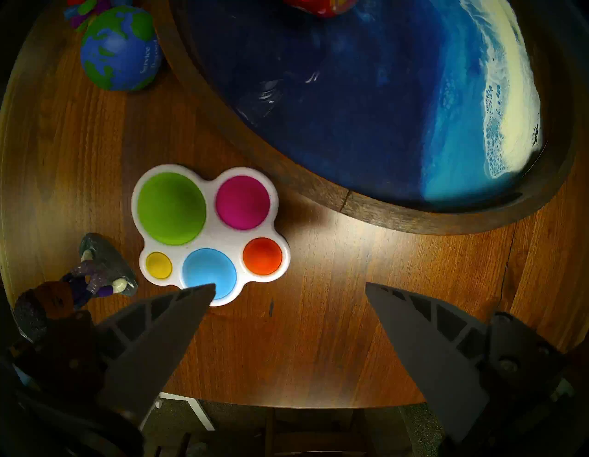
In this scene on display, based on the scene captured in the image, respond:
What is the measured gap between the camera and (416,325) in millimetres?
73

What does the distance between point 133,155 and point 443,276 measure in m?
0.303

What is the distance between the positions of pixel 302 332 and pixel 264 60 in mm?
233

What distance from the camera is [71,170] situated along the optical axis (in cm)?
17.6

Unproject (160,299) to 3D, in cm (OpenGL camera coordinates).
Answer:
(-5.1, -2.9, -8.3)

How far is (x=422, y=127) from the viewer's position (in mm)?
162

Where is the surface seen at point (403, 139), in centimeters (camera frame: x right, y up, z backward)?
(8.7, 6.7, -16.4)

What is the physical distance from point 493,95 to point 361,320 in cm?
23.9

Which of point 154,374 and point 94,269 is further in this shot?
point 94,269

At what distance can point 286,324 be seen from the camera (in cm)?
20.8

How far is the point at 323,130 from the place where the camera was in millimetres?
163

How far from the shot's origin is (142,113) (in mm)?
168

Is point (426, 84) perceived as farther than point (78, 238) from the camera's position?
No

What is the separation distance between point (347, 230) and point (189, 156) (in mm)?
145

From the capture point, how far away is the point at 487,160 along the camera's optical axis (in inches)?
6.55

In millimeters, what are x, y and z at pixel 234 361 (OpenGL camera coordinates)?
(-57, -138, -217)

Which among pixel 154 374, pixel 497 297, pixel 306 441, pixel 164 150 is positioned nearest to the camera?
pixel 154 374

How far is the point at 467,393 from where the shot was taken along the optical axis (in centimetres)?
4.8

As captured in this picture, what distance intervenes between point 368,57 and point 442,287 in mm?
214

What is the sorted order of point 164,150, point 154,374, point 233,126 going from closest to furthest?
point 154,374 < point 233,126 < point 164,150

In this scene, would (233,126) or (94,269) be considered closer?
(233,126)

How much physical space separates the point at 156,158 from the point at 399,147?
196 millimetres

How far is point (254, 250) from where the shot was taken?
186 millimetres
